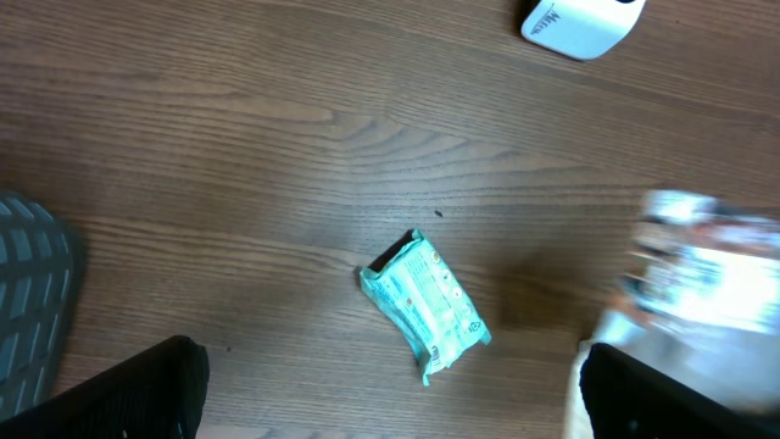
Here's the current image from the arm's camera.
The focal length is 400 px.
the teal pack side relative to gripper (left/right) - right
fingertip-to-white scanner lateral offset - right by 0.169 metres
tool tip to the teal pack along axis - 0.206 metres
